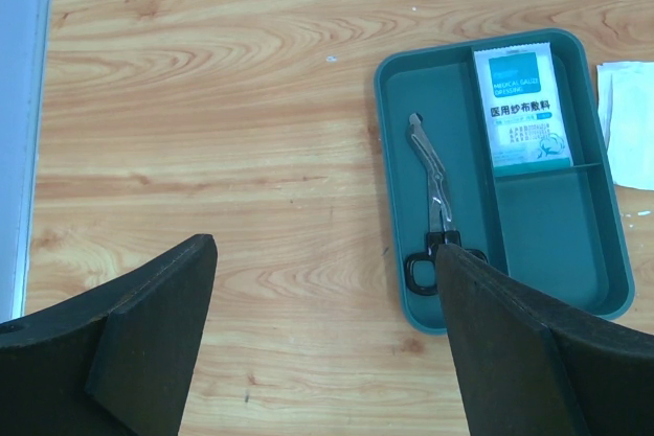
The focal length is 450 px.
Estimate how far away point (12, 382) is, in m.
0.055
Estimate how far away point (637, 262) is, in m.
0.327
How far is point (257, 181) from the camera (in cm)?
38.7
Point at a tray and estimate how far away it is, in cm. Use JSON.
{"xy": [554, 243], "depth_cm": 33.8}
